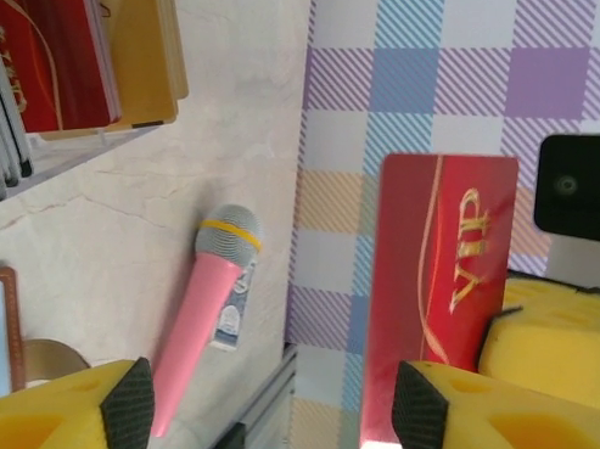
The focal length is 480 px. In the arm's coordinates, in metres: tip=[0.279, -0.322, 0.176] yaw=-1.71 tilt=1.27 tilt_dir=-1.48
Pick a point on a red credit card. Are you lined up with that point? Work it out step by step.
Red credit card: pixel (436, 301)
Spot straight below the gripper: left of the image
Gap right in the image: about 0.027 m
Gap up in the image: about 0.009 m
Image right, in the arm's axes = (cos(yaw), sin(yaw)) = (cos(-1.71), sin(-1.71)) = (-0.139, -0.990)
Image up, in the arm's axes = (-sin(yaw), cos(yaw)) = (0.990, -0.139)
Move = gap right * image right + gap up * image up = 0.027 * (-0.139, -0.990) + 0.009 * (0.990, -0.139) = (0.005, -0.028) m
Target = tip + move = (0.279, -0.322) + (0.005, -0.028) = (0.284, -0.350) m
Distance to move = sqrt(0.005^2 + (-0.028)^2) = 0.028 m
Lined up (within 0.02 m)? 0.028 >= 0.02, so no
